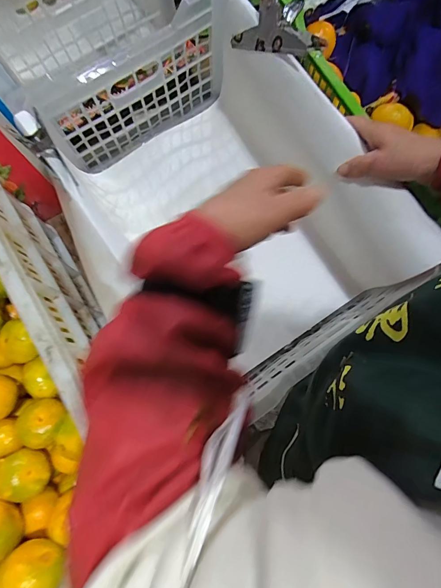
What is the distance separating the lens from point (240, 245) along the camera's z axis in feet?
0.819

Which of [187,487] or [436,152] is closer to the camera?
[187,487]

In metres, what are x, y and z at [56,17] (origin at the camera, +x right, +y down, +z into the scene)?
(-0.271, -0.457, 0.552)

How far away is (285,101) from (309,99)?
0.152ft

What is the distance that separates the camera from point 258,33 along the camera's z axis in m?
0.462

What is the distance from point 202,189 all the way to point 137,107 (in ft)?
0.565

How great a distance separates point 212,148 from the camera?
64.6cm

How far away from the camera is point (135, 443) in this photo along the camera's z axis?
7.65 inches

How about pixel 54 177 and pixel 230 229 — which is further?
pixel 54 177

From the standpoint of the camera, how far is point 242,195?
0.860 feet

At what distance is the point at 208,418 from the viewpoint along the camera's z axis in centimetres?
21.5

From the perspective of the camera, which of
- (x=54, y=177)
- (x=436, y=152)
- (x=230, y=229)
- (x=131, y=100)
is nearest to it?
(x=230, y=229)

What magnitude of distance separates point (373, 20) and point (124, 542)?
0.834m

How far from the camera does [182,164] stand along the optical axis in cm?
64.1

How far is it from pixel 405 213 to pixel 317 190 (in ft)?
0.703

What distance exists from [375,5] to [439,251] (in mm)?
477

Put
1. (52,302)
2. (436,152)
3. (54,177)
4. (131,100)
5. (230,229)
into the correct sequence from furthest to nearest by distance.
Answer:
1. (131,100)
2. (52,302)
3. (54,177)
4. (436,152)
5. (230,229)

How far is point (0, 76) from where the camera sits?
1.582 ft

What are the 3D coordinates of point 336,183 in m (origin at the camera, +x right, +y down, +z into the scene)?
(0.155, -0.148, 0.443)

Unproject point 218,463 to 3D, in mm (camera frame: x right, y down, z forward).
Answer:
(-1, 100, 195)

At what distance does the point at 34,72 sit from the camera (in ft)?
1.961

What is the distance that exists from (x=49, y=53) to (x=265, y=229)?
602 mm

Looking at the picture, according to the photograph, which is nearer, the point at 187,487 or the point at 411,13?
the point at 187,487
